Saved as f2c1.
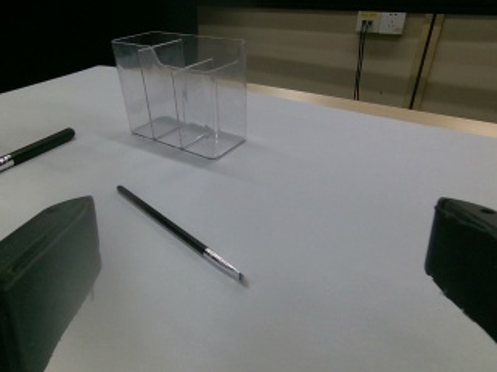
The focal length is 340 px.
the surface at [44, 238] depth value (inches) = 2.5
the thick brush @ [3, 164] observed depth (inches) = 12.2
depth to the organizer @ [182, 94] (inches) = 11.9
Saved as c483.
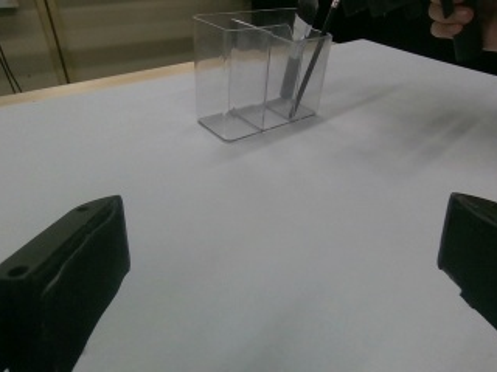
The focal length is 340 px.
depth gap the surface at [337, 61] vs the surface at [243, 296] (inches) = 14.3
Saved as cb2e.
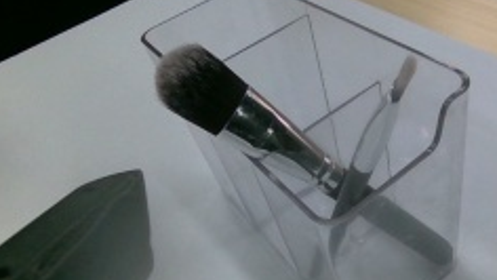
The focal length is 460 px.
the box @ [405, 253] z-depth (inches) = 6.0
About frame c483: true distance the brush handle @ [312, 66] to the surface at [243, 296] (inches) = 9.5
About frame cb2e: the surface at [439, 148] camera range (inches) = 5.1
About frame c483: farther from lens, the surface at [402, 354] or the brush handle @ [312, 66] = brush handle @ [312, 66]
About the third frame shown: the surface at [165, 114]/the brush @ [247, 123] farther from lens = surface at [165, 114]
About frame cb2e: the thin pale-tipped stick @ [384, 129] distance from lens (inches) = 6.3
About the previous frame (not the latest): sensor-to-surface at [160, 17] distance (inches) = 58.9
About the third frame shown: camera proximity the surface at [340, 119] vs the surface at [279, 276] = surface at [340, 119]
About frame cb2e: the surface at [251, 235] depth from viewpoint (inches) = 9.3
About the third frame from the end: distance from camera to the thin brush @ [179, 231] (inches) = 9.1
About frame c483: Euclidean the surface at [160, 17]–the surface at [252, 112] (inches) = 55.8
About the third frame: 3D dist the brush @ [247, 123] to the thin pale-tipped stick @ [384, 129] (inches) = 2.0
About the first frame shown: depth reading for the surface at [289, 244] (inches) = 9.0
